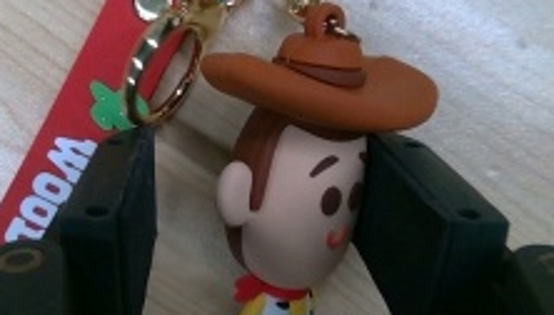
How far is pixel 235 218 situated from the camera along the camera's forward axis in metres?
0.085

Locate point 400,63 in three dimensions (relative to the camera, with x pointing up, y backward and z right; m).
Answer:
(0.015, -0.092, 0.020)

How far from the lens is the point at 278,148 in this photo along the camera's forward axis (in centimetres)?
8.4

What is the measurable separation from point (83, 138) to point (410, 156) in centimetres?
6.3

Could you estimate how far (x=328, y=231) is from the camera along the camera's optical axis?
0.088 metres

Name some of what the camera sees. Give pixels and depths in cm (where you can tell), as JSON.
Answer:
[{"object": "red strap", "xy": [68, 163]}, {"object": "cowboy keychain", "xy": [295, 216], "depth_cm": 8.5}]

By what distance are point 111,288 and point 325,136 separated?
0.130 feet

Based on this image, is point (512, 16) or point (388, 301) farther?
point (512, 16)

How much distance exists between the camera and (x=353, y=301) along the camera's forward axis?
0.394 ft

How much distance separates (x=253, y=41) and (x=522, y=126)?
0.060 metres

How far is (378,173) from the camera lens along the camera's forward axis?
90mm

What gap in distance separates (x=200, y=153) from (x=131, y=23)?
0.030 metres

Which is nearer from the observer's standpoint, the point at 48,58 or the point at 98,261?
the point at 98,261

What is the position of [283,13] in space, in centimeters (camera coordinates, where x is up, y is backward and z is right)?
(3.0, -11.2, 0.1)

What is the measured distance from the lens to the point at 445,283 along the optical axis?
0.074 meters

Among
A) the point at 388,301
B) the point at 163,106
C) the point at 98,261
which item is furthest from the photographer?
the point at 163,106

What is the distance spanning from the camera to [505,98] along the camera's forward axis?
0.396 ft

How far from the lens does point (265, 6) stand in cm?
11.2
